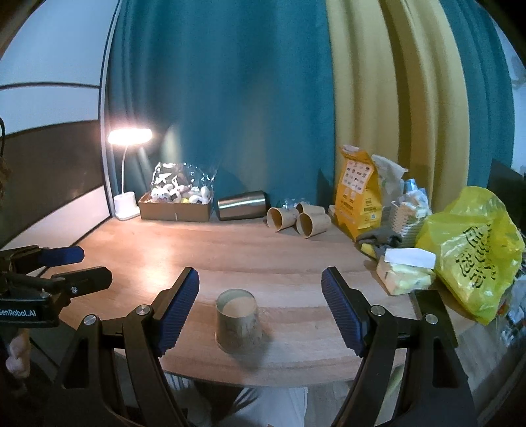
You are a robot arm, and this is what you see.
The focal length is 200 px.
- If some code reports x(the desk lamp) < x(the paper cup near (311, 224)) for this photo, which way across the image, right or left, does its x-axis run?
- right
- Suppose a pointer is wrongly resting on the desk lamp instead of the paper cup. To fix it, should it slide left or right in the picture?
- right
